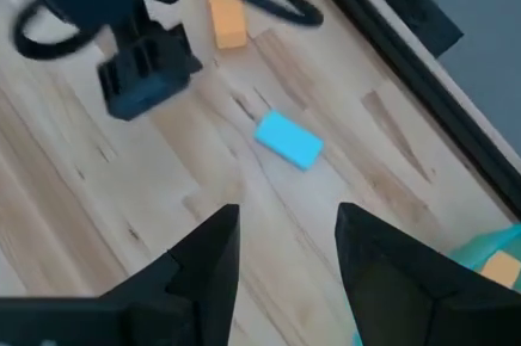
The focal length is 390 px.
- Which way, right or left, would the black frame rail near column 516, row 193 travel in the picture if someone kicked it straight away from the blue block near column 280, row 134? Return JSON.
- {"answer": "right"}
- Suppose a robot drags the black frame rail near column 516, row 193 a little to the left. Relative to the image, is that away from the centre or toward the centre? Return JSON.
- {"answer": "toward the centre"}
